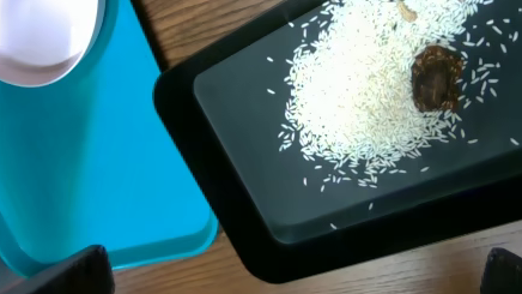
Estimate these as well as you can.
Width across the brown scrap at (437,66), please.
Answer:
3 cm
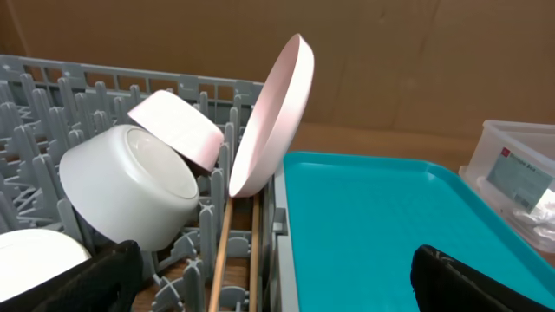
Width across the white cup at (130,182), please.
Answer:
10 cm
